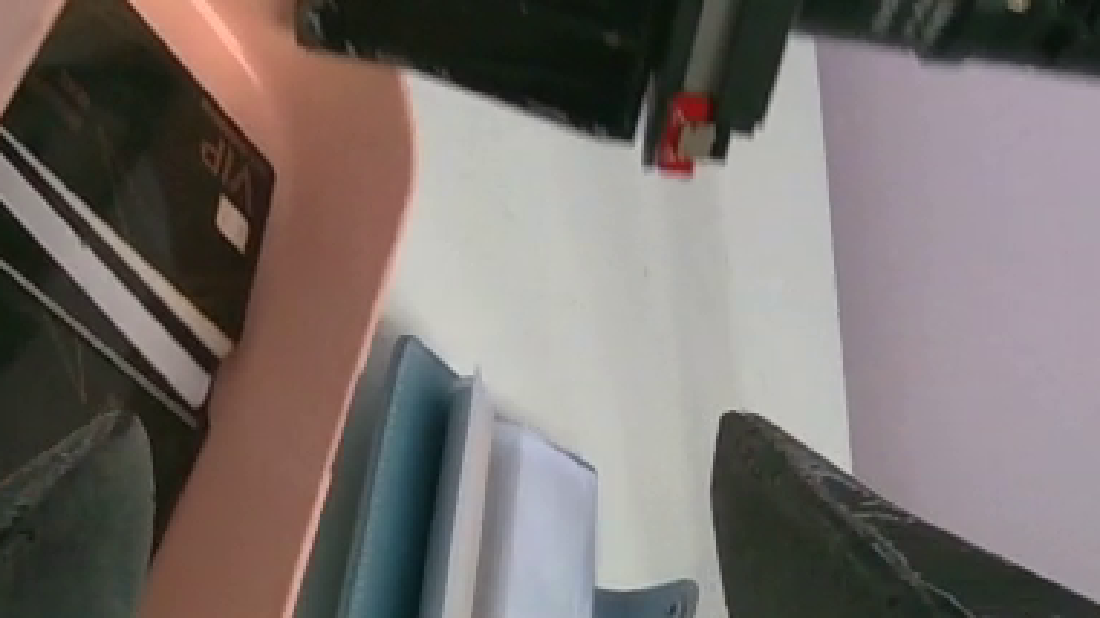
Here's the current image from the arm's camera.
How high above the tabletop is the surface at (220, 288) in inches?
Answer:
0.6
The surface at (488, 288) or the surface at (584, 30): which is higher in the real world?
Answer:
surface at (584, 30)
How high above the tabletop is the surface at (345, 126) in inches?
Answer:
1.0
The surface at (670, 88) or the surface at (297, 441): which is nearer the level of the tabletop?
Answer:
surface at (297, 441)
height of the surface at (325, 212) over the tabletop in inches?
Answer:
1.0
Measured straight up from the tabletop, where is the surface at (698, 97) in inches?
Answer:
4.6
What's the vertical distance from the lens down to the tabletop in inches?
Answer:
7.9
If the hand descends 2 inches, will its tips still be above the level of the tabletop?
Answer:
Yes.
